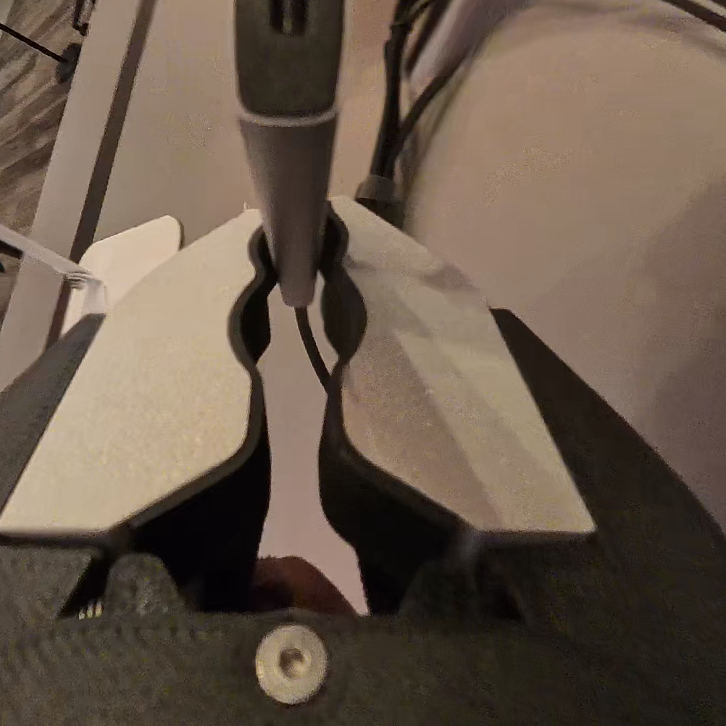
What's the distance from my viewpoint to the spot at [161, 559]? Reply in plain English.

6.9 centimetres.

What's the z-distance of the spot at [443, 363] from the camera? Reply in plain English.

Close to 8.7 centimetres.

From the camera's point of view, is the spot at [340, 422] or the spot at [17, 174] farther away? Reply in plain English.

The spot at [17, 174], by depth.

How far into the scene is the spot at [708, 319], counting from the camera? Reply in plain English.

About 21.0 centimetres.

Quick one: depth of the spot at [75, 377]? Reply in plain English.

That's 7.9 centimetres.

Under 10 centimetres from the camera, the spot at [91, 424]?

yes

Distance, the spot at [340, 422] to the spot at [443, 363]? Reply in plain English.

Roughly 1.9 centimetres.

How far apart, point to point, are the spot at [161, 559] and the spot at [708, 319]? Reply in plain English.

roughly 20.1 centimetres

